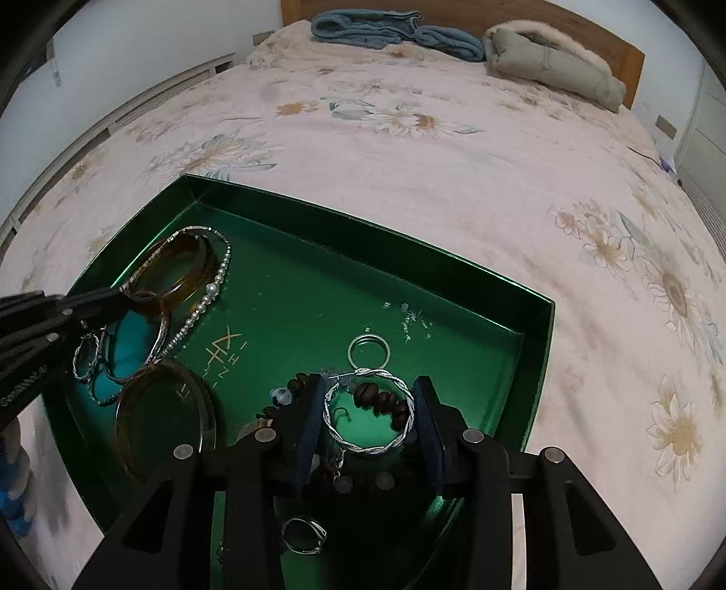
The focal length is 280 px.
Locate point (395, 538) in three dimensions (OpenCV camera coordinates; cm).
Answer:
(1.1, 9.7, 8.9)

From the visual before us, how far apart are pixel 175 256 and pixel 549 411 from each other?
265mm

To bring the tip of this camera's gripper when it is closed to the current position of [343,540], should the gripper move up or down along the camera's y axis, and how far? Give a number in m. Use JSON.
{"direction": "down", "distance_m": 0.062}

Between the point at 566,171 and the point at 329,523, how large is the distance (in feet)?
1.33

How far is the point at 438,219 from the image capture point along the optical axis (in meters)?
0.19

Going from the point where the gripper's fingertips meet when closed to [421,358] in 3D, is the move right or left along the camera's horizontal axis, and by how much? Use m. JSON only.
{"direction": "right", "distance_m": 0.024}

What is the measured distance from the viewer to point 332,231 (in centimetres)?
16.0

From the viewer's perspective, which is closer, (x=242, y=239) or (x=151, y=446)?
(x=151, y=446)

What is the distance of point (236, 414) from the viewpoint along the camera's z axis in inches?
4.70

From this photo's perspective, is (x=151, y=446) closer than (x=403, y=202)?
Yes

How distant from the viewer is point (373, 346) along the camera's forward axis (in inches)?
5.48

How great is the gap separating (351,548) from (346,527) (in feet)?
0.04

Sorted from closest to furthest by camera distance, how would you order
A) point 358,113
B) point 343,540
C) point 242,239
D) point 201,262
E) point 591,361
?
point 343,540 < point 591,361 < point 201,262 < point 242,239 < point 358,113

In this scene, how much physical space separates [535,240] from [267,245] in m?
0.19

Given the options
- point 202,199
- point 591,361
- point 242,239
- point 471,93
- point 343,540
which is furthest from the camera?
point 471,93

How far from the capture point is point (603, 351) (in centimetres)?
12.8

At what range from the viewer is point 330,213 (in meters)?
0.15

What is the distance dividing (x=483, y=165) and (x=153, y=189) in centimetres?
38.3

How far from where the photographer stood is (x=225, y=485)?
58 millimetres

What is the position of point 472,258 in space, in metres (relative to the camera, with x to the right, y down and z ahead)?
(0.065, -0.032, 0.168)

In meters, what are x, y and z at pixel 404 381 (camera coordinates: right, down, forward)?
(0.016, 0.034, 0.129)

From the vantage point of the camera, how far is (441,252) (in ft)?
0.43

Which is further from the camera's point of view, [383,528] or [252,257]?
[252,257]

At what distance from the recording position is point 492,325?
14.4cm

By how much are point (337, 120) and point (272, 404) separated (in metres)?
0.34

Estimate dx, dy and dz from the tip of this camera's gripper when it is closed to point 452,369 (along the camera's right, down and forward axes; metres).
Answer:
(0.040, -0.007, 0.003)

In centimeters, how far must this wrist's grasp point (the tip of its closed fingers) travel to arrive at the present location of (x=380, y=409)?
1.3
